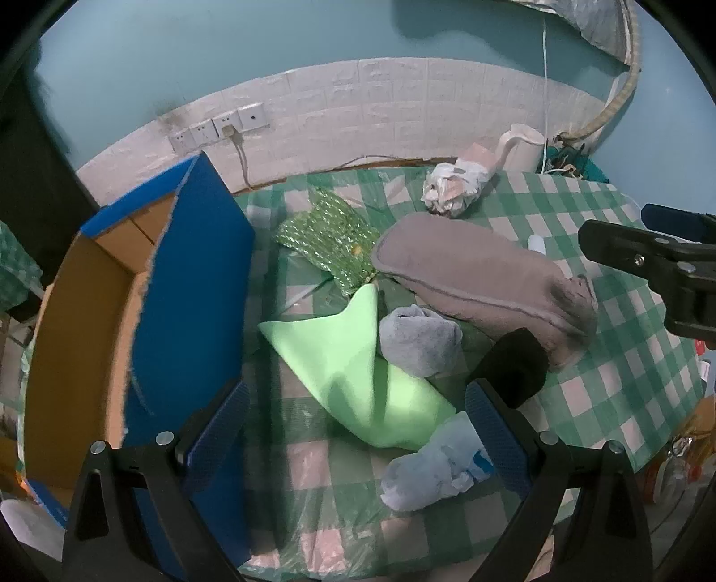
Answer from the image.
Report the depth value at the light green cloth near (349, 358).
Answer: 19.0 centimetres.
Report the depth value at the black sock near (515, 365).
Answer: 17.0 centimetres.
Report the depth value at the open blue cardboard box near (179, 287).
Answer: 14.4 centimetres.
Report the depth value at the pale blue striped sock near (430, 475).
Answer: 13.4 centimetres.
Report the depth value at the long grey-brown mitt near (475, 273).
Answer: 20.9 centimetres.
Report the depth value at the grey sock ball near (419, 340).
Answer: 17.8 centimetres.
